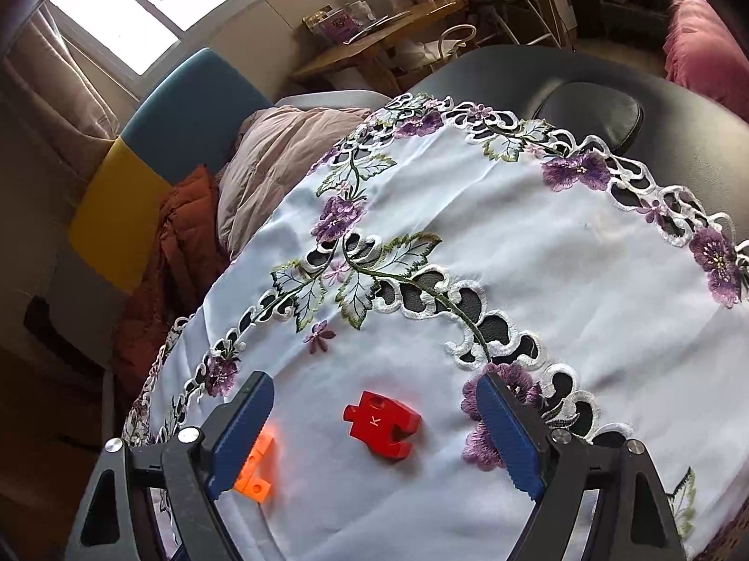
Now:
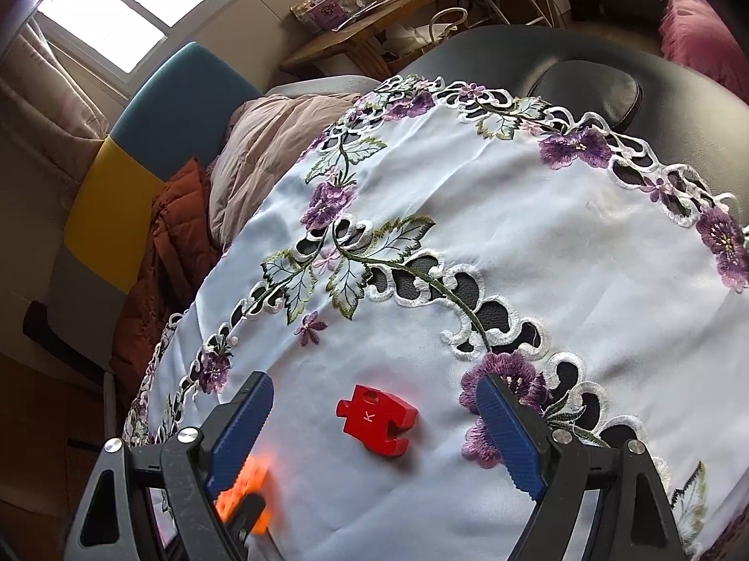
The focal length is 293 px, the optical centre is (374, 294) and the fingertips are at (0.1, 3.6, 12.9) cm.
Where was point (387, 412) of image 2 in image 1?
[392, 417]
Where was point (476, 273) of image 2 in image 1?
[479, 288]
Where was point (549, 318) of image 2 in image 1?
[546, 332]
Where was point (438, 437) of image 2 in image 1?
[440, 442]
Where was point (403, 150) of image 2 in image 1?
[412, 168]
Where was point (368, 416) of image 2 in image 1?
[374, 420]
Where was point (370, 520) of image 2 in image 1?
[370, 521]
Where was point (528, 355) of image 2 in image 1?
[526, 365]
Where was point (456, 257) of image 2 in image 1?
[460, 273]
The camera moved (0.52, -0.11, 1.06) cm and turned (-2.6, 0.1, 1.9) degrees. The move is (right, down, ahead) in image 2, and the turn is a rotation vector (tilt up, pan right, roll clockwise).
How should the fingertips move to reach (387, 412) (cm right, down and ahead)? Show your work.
In image 1: (392, 417)
Lens distortion: too large to triangulate
Estimated depth ≈ 14.9 cm
Right of the camera ≈ 0.7 cm
Down from the camera ≈ 6.4 cm
From the fingertips = (right, down, depth) − fingertips = (0.7, 6.4, 14.9) − (0.1, 3.6, 12.9) = (0.6, 2.8, 2.0) cm
Would the fingertips close on that exact spot? no
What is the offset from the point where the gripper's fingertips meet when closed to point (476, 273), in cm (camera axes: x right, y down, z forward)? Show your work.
In image 1: (479, 288)
Lens distortion: small
Without the rotation = (479, 288) rotated by (2.6, -0.1, -1.9) degrees = (478, 271)
Shift in x = 478 − 476 = 2 px, too small to triangulate
Estimated depth ≈ 16.7 cm
Right of the camera ≈ 6.1 cm
Down from the camera ≈ -1.3 cm
From the fingertips = (right, down, depth) − fingertips = (6.1, -1.3, 16.7) − (0.1, 3.6, 12.9) = (6.0, -4.9, 3.8) cm
Would the fingertips close on that exact spot? no
